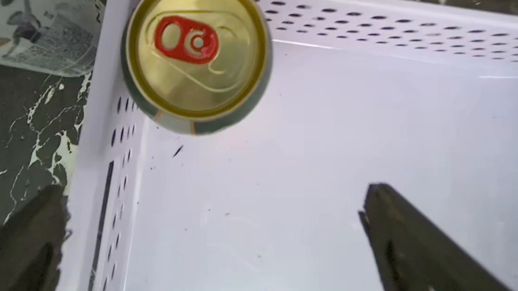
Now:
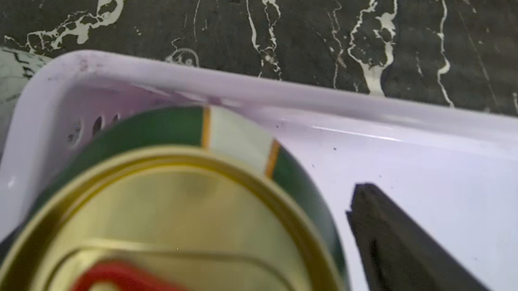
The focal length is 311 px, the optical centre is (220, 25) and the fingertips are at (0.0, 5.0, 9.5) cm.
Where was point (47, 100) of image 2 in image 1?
out of view
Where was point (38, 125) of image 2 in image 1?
[123, 0]
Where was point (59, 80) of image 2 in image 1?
out of view
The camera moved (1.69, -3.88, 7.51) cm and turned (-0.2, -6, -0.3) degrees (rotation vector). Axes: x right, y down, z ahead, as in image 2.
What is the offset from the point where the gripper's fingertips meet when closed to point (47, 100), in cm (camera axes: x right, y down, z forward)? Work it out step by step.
Same point in image 1: out of view, so can't triangulate
Depth ≈ 8.5 cm
Right of the camera ≈ -4.7 cm
Down from the camera ≈ 1.9 cm
From the fingertips = (right, down, depth) − fingertips = (-4.7, 1.9, 8.5) − (0.0, 5.0, 9.5) = (-4.7, -3.1, -1.0) cm
Between the fingers? no
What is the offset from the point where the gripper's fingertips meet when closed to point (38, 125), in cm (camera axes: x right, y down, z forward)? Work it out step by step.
Same point in image 1: (123, 0)
Lens distortion: small
With the camera's turn undone = (123, 0) rotated by (0.2, 6, 0.3) degrees = (158, -1)
Parallax in y = -1 − 125 = -126 px
Pixels from centre = -1 − 25 = -26 px
Depth = (focal length × move down − pixels from centre × move ahead) / parallax = (311 × (-3.88) − (-26) × 7.51) / (-126) = (-1206.68 − (-195.26)) / (-126) = -1011.42 / (-126) = 8.0 cm
Right of the camera = (x − centre x) × depth / focal length = (38 − 220) × 8.0 / 311 = -4.7 cm
Down from the camera = (y − centre y) × depth / focal length = (125 − 25) × 8.0 / 311 = 2.6 cm
From the fingertips = (right, down, depth) − fingertips = (-4.7, 2.6, 8.0) − (0.0, 5.0, 9.5) = (-4.7, -2.4, -1.5) cm
Between the fingers? no
